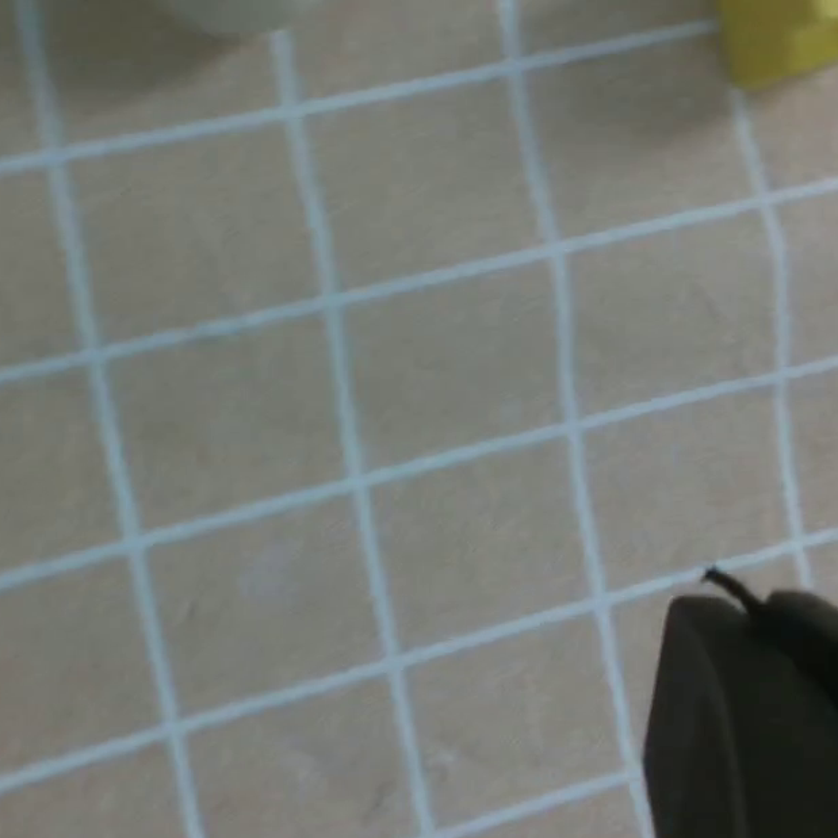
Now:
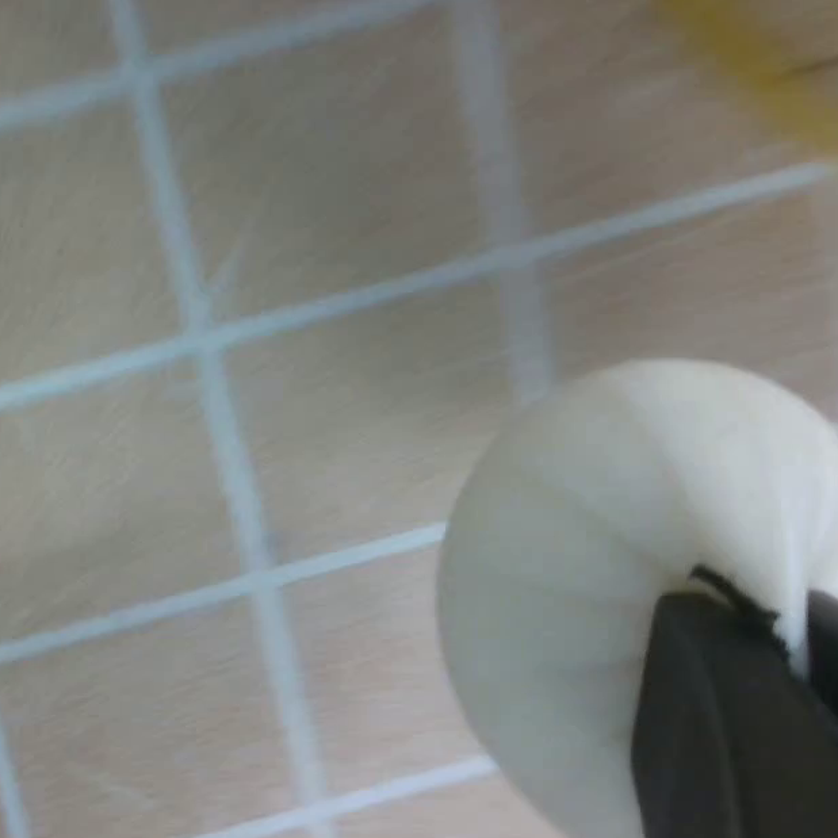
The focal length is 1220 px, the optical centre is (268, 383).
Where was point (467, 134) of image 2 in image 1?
out of view
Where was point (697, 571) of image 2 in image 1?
moved
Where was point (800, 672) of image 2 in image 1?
on the gripper
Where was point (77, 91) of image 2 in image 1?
out of view
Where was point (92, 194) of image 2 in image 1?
out of view
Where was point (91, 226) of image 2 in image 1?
out of view
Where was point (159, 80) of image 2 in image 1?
out of view
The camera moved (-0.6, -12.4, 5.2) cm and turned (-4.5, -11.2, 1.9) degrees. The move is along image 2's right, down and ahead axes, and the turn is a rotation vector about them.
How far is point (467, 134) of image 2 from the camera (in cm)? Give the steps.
Match in image 1: out of view, so can't triangulate
Depth ≈ 17.1 cm
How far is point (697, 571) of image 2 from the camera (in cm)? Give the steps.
Match in image 1: it moved, so can't triangulate
Depth ≈ 11.0 cm
